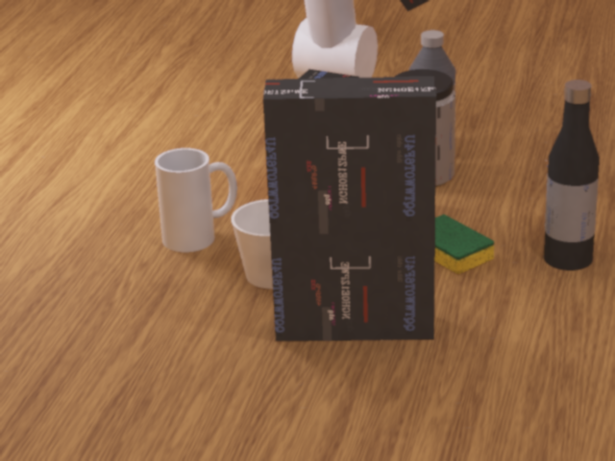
How far back from the lens is the mug located at column 189, row 198? Reply in plain English.
Looking through the camera, the mug located at column 189, row 198 is about 1.87 meters away.
How far back from the lens is the spot at column 430, row 58? Reply in plain English.
Looking through the camera, the spot at column 430, row 58 is about 2.05 meters away.
How far back from the lens is the box located at column 352, row 206? Reply in plain English.
Looking through the camera, the box located at column 352, row 206 is about 1.63 meters away.
How far back from the lens is the bottle located at column 572, row 185? Reply in plain English.
Looking through the camera, the bottle located at column 572, row 185 is about 1.78 meters away.
How far back from the lens is the sponge located at column 460, row 245? Reply in plain English.
Looking through the camera, the sponge located at column 460, row 245 is about 1.84 meters away.
How far back from the lens is the spot at column 475, row 4? Reply in plain English.
Looking through the camera, the spot at column 475, row 4 is about 2.63 meters away.
distance from camera to the spot at column 148, row 333? Reply in plain English.
From where the picture was taken, the spot at column 148, row 333 is about 1.74 meters away.
Which sits further from the lens, the spot at column 472, row 167 or the spot at column 353, row 286? Reply in plain English.
Looking at the spot at column 353, row 286 and the spot at column 472, row 167, the one further back is the spot at column 472, row 167.
